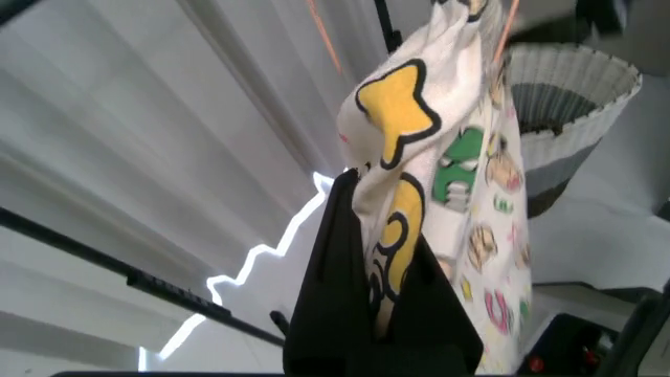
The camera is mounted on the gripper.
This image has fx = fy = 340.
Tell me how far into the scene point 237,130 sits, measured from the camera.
about 1096mm
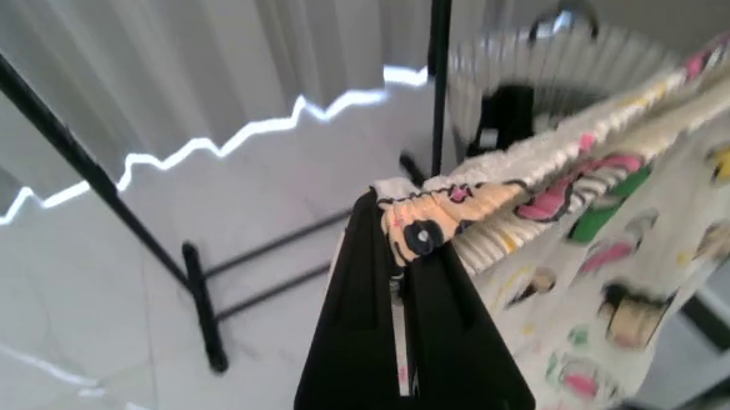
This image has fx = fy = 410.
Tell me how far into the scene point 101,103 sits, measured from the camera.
about 1071mm
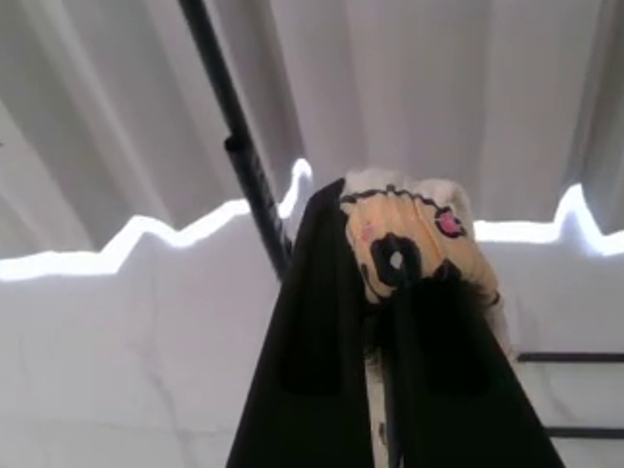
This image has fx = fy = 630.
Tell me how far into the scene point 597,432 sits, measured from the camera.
about 1147mm
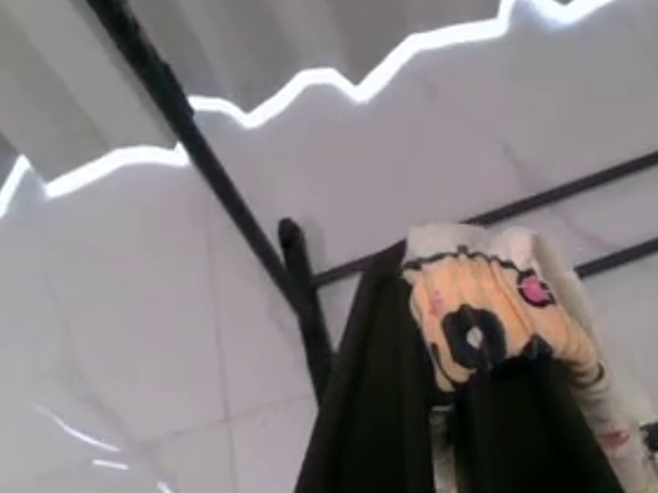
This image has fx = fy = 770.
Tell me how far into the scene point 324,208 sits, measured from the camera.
about 1277mm
